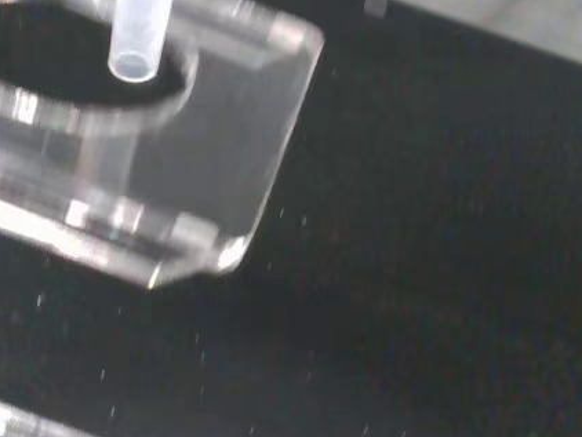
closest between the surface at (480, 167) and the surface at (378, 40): surface at (480, 167)
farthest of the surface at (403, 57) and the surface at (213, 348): surface at (403, 57)
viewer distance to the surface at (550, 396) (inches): 15.5
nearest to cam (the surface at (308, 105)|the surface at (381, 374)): surface at (381, 374)
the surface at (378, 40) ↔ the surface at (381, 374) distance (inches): 12.3
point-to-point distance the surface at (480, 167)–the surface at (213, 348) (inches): 9.5
